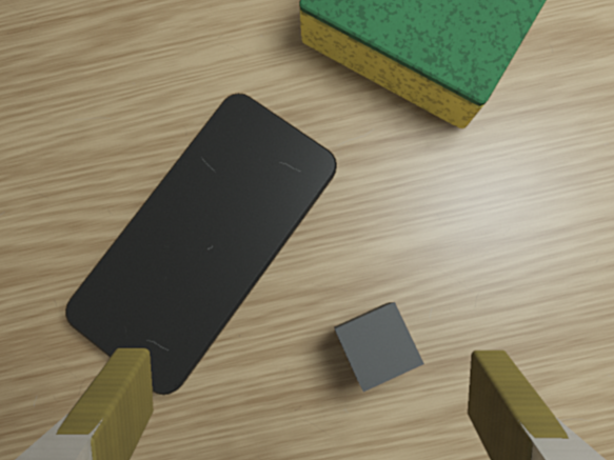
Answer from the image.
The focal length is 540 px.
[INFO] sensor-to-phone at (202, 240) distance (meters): 0.281
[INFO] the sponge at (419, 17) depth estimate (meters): 0.261
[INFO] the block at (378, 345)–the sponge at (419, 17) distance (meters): 0.160
